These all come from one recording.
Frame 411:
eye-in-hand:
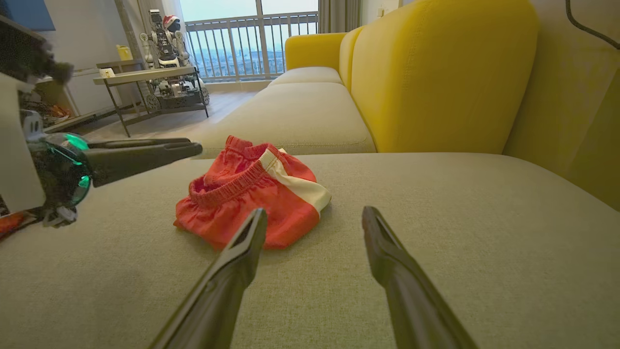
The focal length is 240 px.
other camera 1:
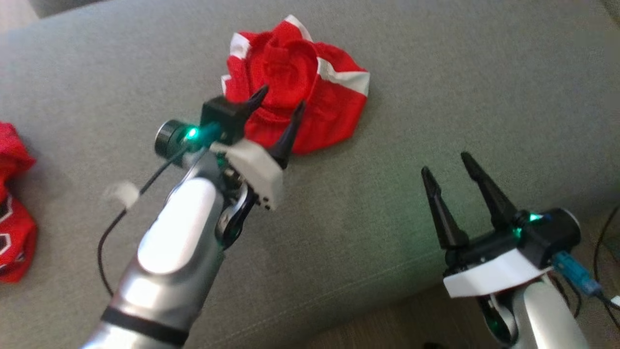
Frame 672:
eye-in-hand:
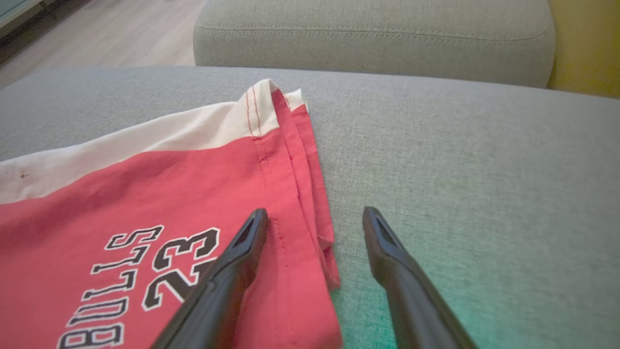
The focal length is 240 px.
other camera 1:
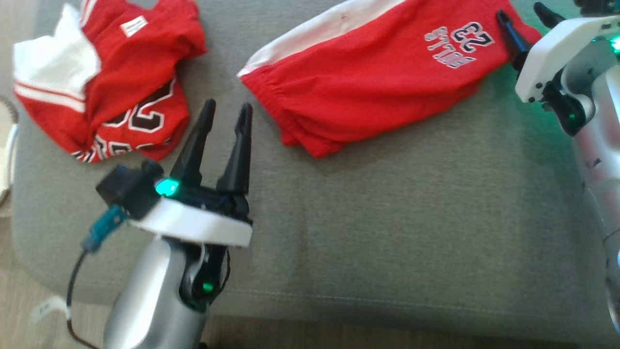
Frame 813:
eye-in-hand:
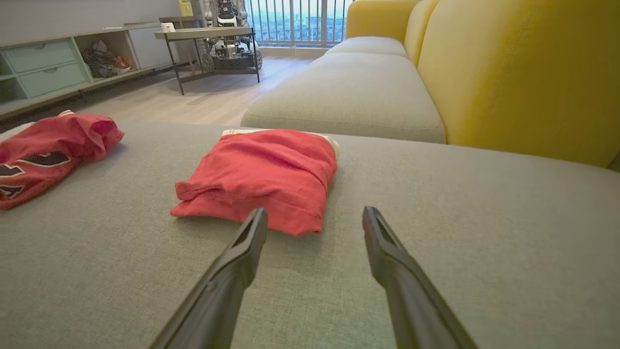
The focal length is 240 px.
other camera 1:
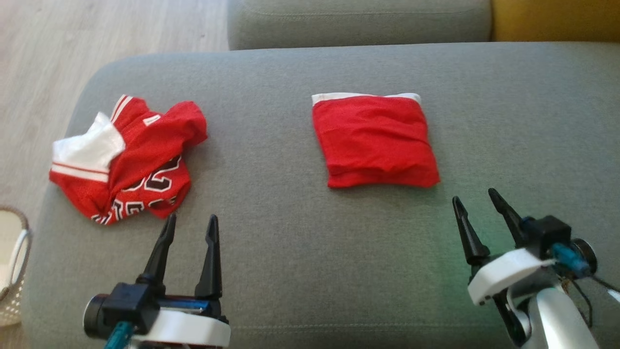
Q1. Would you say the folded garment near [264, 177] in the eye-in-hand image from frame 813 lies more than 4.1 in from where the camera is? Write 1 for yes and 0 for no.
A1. 1

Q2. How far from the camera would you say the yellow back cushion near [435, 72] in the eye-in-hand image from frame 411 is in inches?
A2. Roughly 20.8 in

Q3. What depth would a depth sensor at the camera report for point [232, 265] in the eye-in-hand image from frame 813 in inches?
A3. Roughly 3.1 in

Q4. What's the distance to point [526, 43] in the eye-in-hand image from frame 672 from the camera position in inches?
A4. Roughly 10.6 in

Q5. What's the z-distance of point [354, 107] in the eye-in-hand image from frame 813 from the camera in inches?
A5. Roughly 24.9 in

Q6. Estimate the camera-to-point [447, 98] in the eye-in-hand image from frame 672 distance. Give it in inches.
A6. Roughly 6.6 in

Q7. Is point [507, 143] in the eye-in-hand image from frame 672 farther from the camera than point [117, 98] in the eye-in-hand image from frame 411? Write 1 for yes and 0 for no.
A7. 0

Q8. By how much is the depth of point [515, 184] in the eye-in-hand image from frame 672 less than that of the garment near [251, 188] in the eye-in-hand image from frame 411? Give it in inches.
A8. 5.6 in

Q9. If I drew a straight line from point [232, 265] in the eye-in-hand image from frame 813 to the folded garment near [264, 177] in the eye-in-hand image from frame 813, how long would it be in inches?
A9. Roughly 5.7 in

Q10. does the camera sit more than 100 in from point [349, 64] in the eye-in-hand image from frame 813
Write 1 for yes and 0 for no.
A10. 0

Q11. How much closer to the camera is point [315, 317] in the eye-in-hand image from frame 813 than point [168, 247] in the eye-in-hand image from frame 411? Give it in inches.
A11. 3.9 in

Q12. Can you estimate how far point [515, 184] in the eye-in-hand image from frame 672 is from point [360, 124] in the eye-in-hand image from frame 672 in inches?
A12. Roughly 3.7 in

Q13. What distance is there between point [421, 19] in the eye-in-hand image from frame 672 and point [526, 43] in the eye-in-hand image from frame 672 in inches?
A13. Roughly 5.0 in

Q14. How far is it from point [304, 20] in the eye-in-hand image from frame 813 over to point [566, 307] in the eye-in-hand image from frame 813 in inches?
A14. Roughly 169.4 in

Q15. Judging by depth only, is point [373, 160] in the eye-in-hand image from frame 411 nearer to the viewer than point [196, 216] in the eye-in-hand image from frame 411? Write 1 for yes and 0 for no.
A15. 0

